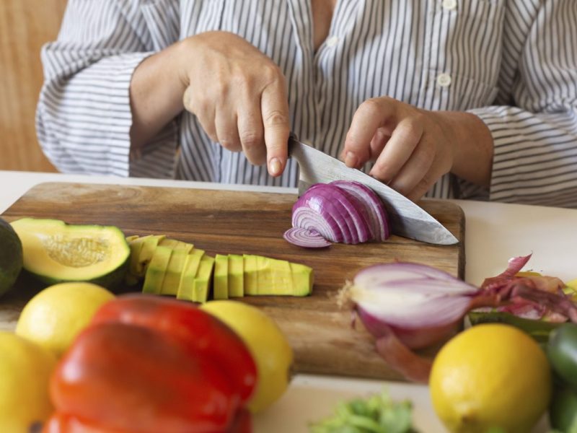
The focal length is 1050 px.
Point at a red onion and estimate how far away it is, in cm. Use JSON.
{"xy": [339, 215], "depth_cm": 95.0}
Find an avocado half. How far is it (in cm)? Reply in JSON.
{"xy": [73, 251], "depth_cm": 88.4}
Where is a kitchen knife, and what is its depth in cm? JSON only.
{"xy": [391, 198], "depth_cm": 97.2}
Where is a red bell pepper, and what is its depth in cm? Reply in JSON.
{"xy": [187, 333], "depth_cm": 61.1}
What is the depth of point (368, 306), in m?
0.761
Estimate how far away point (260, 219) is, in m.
1.014
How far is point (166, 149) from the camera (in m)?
1.260
